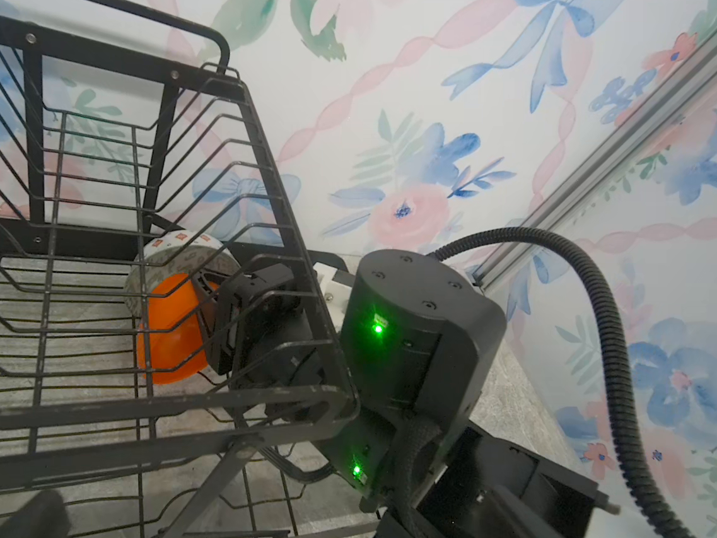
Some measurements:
the surface at column 559, row 188 camera range (centimetres):
76
the surface at column 400, row 318 depth (centimetres):
19
depth at the surface at column 573, row 329 (centimetres):
76
the surface at column 262, row 514 camera depth (centimetres):
36
